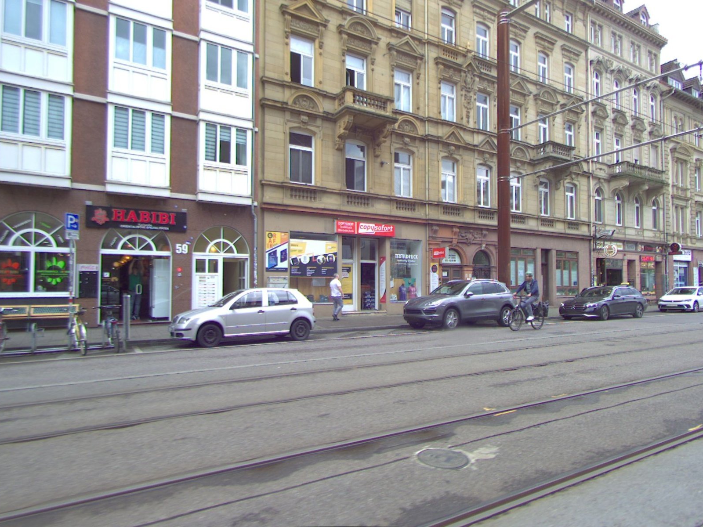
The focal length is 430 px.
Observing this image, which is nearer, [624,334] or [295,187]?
[624,334]

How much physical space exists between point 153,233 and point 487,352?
12366mm

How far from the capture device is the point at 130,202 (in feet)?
46.6

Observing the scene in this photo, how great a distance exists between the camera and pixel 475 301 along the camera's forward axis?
15481 millimetres

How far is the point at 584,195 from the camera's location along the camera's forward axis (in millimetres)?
27869

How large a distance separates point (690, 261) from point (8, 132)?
43.5 metres

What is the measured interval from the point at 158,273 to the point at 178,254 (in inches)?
35.0

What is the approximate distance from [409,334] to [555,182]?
60.6 feet

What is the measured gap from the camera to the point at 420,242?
20.6 m

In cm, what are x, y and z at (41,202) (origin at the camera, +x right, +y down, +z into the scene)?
(-933, -176, 1295)

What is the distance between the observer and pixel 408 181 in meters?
20.6

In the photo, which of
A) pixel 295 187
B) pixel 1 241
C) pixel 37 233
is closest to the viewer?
pixel 1 241

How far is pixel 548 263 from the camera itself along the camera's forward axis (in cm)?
2560

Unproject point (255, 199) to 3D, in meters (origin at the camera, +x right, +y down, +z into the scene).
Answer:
(-3.70, -2.37, 16.53)

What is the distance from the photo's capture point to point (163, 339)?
11.9 metres

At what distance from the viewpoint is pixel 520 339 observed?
10.2 m

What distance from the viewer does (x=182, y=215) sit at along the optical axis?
1494 centimetres

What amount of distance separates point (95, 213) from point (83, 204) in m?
0.39

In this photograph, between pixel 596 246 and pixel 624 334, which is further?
pixel 596 246

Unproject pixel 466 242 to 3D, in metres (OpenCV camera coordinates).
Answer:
(5.84, -1.03, 22.09)

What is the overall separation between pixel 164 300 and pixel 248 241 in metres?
3.55

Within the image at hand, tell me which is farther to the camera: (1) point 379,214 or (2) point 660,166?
(2) point 660,166

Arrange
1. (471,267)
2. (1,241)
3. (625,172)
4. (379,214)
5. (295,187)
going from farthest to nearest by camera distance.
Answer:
(625,172)
(471,267)
(379,214)
(295,187)
(1,241)
